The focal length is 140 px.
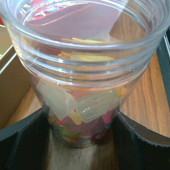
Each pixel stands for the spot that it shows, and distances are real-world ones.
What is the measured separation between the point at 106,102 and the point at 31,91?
116 mm

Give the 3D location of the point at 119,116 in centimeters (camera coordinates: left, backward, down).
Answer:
(-2.8, -11.5, 2.6)

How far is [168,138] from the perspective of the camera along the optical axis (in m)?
0.073

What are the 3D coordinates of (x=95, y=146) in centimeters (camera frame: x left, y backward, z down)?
(-1.0, -13.7, 6.0)

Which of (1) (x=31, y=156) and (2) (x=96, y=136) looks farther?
(2) (x=96, y=136)

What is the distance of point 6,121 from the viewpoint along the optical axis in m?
0.146

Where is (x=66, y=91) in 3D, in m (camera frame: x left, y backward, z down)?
(0.009, -0.067, 0.003)

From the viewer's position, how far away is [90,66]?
5.5cm

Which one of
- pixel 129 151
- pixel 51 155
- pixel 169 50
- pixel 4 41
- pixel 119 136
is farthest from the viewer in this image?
pixel 169 50

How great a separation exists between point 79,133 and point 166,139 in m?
0.058

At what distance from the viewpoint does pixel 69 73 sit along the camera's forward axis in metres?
0.058

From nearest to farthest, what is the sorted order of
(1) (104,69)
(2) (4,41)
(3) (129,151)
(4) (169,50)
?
(1) (104,69) < (3) (129,151) < (2) (4,41) < (4) (169,50)

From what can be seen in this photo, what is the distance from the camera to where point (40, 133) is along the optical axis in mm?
115

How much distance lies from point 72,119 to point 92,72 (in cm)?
4.1

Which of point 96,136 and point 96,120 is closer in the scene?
point 96,120

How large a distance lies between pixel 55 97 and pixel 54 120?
33mm

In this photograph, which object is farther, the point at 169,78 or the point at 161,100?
the point at 169,78

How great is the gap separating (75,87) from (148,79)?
15.6cm

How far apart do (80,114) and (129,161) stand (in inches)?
1.63

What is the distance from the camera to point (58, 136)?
0.125m

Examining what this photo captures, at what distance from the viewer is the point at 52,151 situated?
0.132 m

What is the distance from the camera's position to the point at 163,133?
0.491 ft

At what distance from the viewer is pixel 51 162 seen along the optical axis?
0.126 meters
